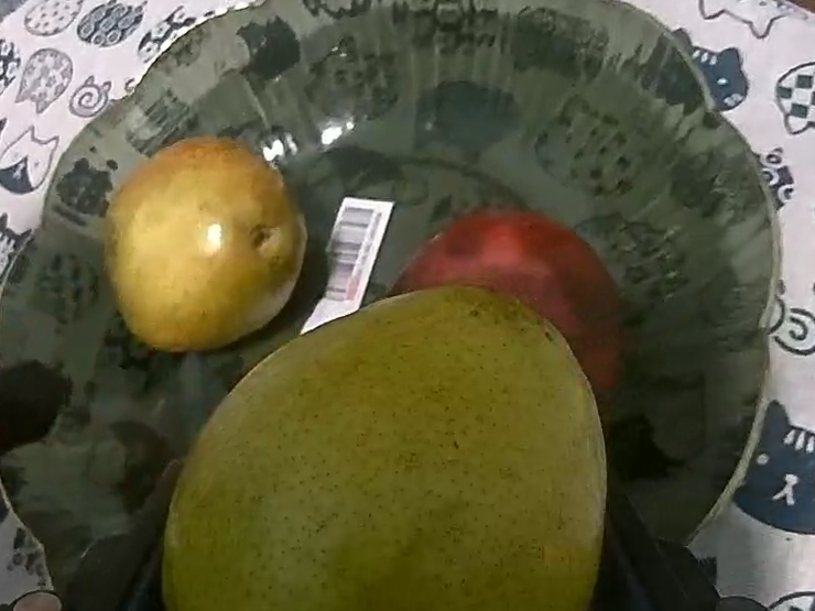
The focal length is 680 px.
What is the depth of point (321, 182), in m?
0.26
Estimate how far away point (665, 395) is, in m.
0.17
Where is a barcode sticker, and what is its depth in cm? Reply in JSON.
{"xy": [358, 246], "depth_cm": 24.1}
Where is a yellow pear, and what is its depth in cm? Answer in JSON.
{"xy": [204, 246], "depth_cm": 18.8}
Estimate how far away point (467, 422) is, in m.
0.08
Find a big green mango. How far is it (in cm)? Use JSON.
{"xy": [386, 543], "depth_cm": 7.0}
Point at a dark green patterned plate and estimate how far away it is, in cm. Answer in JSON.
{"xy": [474, 36], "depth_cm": 25.0}
